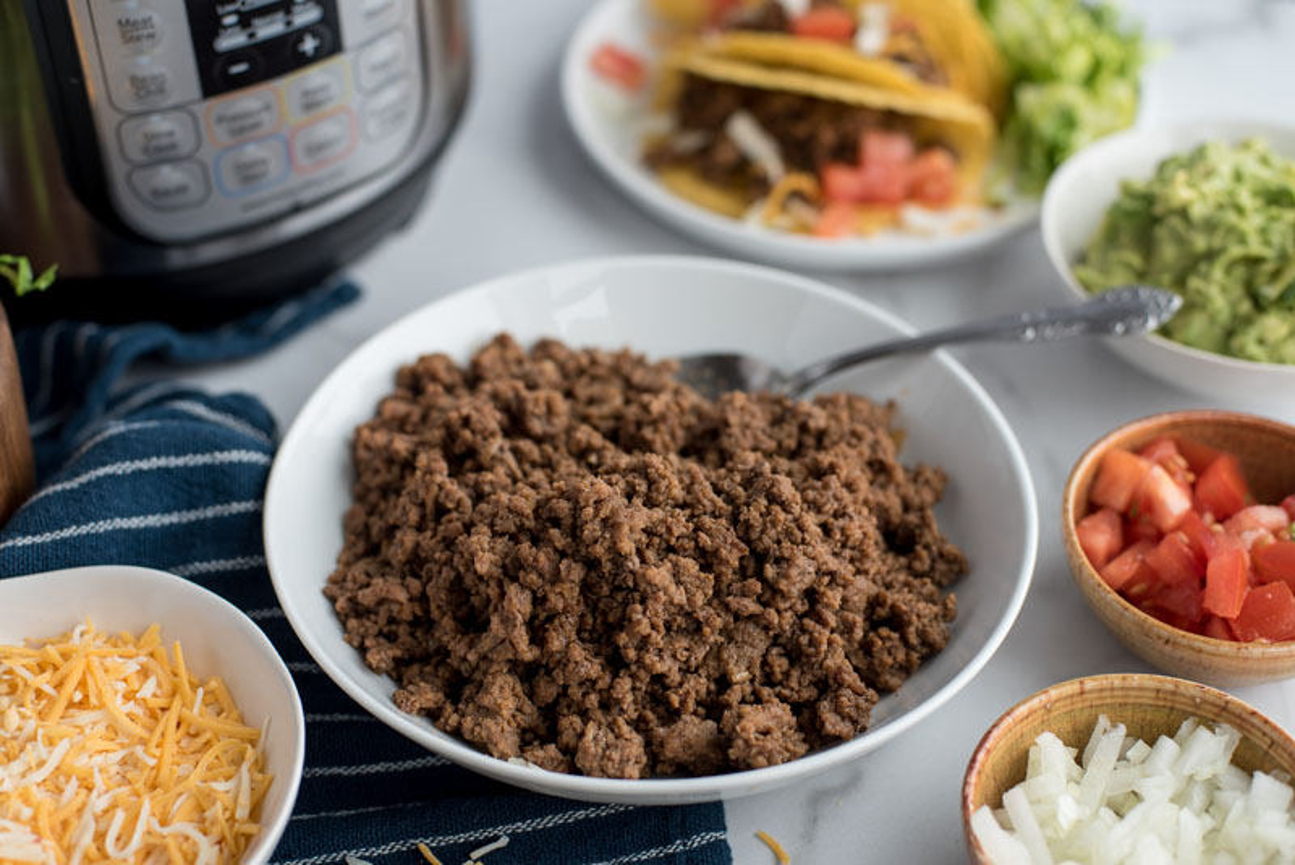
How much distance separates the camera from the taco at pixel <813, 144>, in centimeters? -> Roughly 74.6 centimeters from the viewpoint.
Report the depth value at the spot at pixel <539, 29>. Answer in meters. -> Estimated at 0.845 meters.
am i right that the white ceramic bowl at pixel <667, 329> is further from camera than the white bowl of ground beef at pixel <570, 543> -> yes
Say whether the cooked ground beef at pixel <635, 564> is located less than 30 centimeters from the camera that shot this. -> no
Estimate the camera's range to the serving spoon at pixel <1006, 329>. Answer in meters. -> Depth: 0.622 meters.
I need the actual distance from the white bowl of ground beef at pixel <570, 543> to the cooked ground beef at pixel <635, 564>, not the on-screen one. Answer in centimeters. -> Around 2.2 centimeters, point to point.
